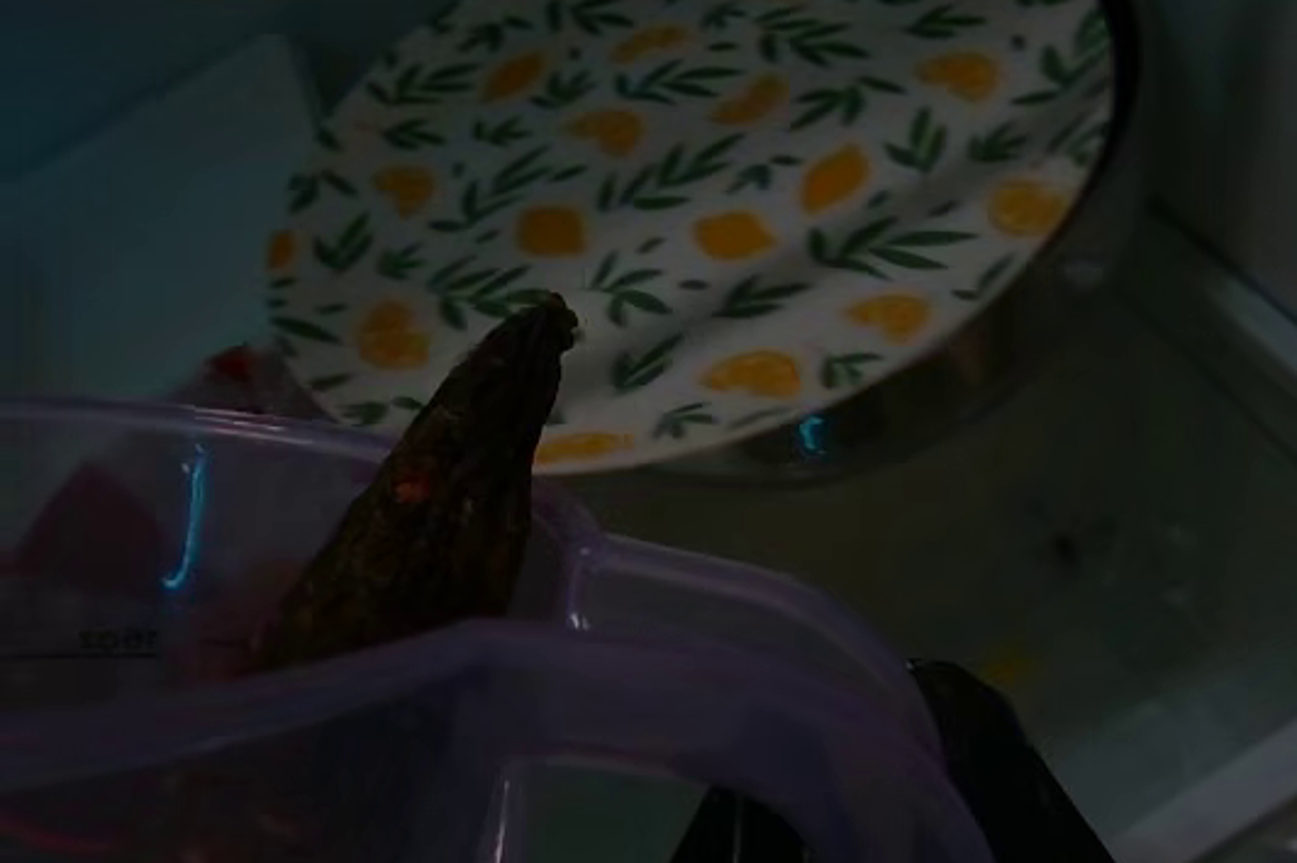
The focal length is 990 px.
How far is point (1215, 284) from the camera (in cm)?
23.7
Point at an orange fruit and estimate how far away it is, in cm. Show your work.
Location: (761, 371)
Opposite edges: (705, 374), (798, 374)
Apparent size = 798 - 705 = 93 px
Actual size ≈ 1.7 cm
Distance from the camera = focal length · actual size / apparent size = 990 · 1.7 / 93 = 18.1 cm
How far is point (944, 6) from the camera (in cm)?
21.6
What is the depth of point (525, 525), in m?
0.09
